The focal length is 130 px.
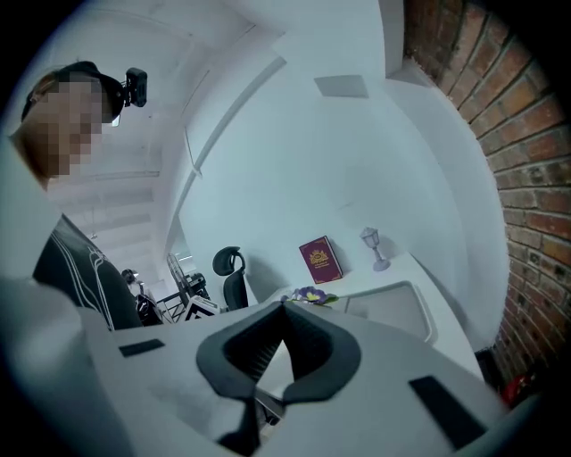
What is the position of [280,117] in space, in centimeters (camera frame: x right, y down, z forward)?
(-2.9, -65.6, 65.8)

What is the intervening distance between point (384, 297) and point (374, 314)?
6.9 cm

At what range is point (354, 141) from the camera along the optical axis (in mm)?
502

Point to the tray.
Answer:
(402, 307)

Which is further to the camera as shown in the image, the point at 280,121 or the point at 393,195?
the point at 280,121

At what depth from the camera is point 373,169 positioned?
0.49 meters

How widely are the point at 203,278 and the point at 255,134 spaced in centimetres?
140.6

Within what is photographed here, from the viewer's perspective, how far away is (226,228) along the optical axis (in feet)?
3.53

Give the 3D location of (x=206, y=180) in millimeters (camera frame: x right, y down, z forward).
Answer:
(-755, -460, 1137)

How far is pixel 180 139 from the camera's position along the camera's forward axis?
1271mm

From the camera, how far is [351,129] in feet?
1.62

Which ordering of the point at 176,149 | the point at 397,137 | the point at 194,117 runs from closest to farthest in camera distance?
the point at 397,137, the point at 194,117, the point at 176,149

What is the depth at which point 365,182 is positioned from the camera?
0.52 meters

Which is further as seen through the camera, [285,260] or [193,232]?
[193,232]

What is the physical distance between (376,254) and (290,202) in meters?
0.49

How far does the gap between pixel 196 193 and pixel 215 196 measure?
40.7 cm

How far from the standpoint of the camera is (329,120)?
1.749ft

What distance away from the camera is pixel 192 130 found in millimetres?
1098

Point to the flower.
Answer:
[310, 294]
